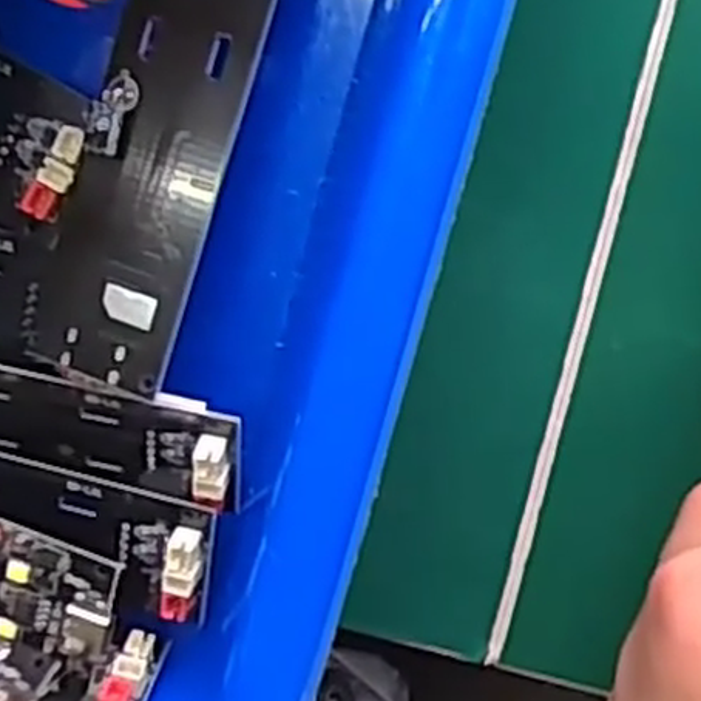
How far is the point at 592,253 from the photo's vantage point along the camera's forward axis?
21.0 centimetres

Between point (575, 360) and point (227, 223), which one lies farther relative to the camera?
point (575, 360)

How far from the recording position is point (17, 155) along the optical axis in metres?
0.175

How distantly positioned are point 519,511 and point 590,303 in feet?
0.143

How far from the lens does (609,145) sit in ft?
0.675

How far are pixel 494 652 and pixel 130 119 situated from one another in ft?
0.425

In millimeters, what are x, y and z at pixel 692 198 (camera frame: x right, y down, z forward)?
(64, -28, 207)

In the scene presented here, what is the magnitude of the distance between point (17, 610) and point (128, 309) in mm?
53

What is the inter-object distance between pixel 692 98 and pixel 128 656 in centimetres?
13.8

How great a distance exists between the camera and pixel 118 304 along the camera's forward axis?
0.168 meters

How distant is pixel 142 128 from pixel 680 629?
10.5 cm

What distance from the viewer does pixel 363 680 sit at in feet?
0.713

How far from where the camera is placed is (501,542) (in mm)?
225

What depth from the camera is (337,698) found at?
211mm

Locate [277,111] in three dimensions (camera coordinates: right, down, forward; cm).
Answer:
(-1.1, -3.6, 16.6)

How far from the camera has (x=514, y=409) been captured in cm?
21.8

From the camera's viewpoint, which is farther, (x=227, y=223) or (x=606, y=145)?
(x=606, y=145)

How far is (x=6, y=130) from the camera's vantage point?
172 millimetres

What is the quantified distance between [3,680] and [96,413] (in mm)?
42

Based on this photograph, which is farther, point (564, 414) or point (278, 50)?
point (564, 414)

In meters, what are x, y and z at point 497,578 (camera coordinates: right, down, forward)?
(0.029, 0.044, 0.227)
